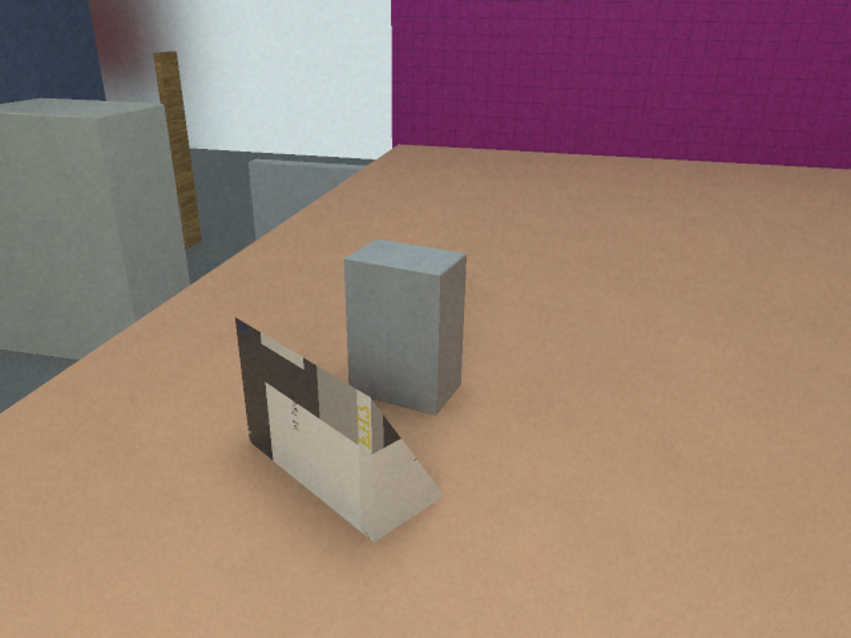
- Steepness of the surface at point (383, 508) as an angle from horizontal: 90 deg
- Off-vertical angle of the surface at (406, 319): 0 deg
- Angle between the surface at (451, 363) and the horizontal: 90 deg
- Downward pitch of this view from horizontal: 25 deg
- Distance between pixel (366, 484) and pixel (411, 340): 10.5 centimetres
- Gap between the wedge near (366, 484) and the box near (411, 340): 2.5 centimetres
